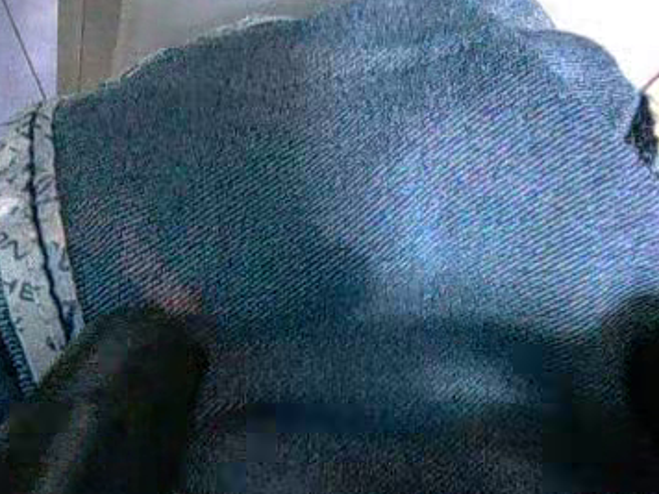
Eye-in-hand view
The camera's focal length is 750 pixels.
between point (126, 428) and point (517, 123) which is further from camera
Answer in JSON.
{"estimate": "point (517, 123)"}
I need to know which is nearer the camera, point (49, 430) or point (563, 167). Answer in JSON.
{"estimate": "point (49, 430)"}
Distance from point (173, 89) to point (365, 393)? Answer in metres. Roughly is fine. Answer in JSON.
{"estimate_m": 0.05}
